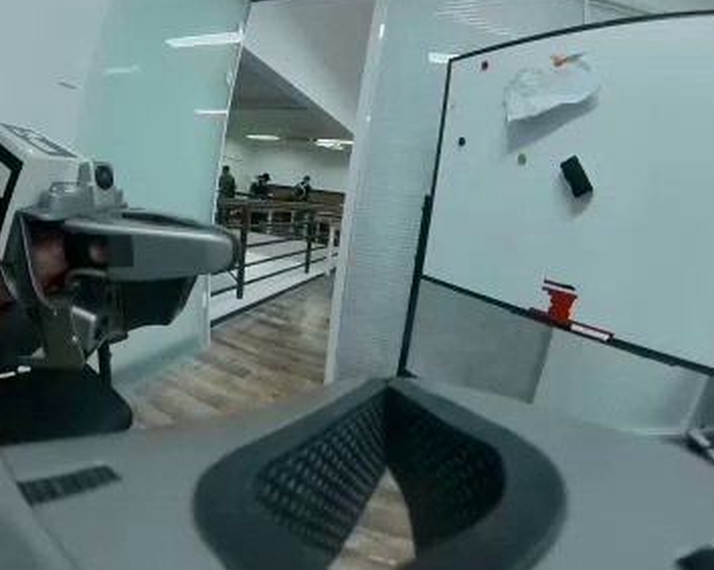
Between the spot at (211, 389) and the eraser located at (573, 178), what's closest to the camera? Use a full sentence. Of the spot at (211, 389) and the eraser located at (573, 178), the camera is closer to the eraser located at (573, 178).
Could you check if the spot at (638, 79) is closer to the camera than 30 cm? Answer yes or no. No
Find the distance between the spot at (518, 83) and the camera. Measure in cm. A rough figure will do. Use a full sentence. From the lens, the spot at (518, 83) is about 70 cm away.
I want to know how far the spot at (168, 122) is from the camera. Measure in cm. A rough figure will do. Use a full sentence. The spot at (168, 122) has a depth from the camera of 128 cm.
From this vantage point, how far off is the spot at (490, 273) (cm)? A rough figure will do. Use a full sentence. The depth of the spot at (490, 273) is 86 cm.
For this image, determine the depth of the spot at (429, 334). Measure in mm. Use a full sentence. Seen from the camera, the spot at (429, 334) lies at a depth of 1428 mm.
